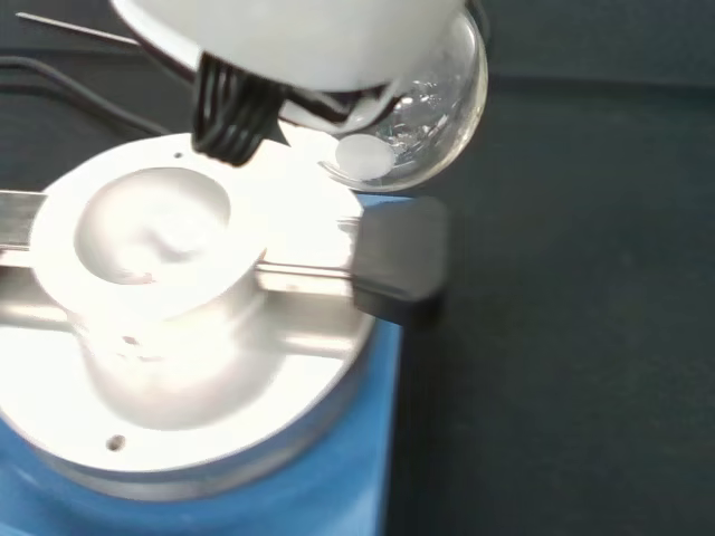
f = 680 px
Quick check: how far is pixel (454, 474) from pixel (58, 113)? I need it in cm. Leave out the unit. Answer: 31.7
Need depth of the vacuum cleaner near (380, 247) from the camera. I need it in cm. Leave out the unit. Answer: vacuum cleaner not found
